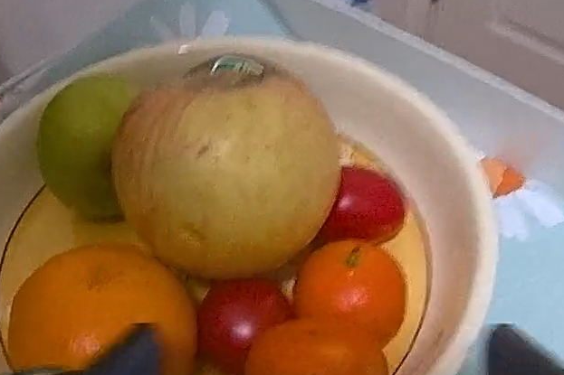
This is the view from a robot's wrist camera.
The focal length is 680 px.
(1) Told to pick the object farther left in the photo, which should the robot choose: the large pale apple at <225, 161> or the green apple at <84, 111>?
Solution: the green apple
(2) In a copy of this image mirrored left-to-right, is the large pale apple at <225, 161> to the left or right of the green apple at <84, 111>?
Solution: left
